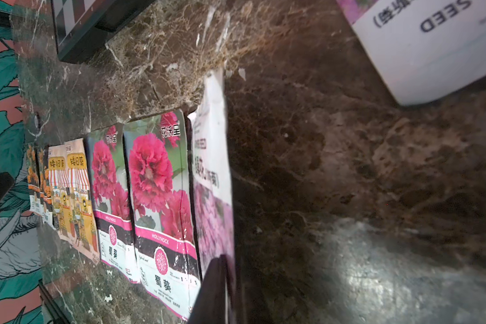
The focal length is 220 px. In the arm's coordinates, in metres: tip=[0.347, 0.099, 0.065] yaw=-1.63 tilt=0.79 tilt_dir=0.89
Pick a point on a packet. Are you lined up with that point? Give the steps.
Packet: pixel (104, 141)
Going straight down, the gripper lands at: (281, 229)
Gap right in the picture ≈ -0.235 m
Gap up in the picture ≈ 0.041 m
Picture right, in the arm's axes = (cos(yaw), sin(yaw)) = (cos(-1.63), sin(-1.63)) = (-0.059, -0.998)
Picture up, in the arm's axes = (-sin(yaw), cos(yaw)) = (0.998, -0.059)
Move = gap right * picture right + gap up * picture up = -0.235 * (-0.059, -0.998) + 0.041 * (0.998, -0.059) = (0.055, 0.232) m
Goal = tip + move = (0.347, 0.099) + (0.055, 0.232) = (0.402, 0.331) m
Length of the move = sqrt(0.055^2 + 0.232^2) = 0.238 m
Lined up (within 0.02 m)? 0.238 >= 0.02, so no
